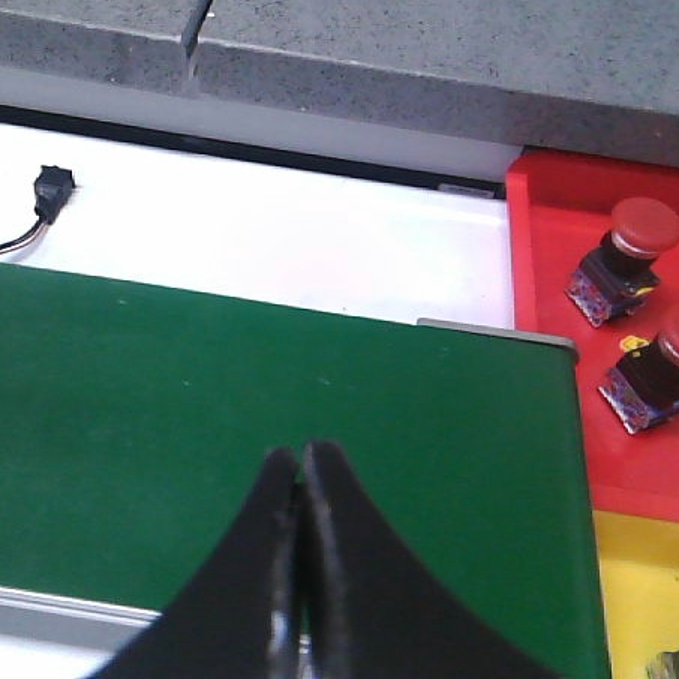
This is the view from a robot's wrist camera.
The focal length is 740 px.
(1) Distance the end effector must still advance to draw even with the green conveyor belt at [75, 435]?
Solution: 17.1 centimeters.
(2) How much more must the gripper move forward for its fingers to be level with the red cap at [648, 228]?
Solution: 28.7 centimeters.
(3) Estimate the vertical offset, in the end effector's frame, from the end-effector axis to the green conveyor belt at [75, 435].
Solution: 8.9 centimeters down.
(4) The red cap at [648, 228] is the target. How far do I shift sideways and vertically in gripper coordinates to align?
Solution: 18.3 centimeters right, then 3.1 centimeters down.
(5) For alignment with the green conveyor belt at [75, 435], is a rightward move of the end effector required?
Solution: Nope.
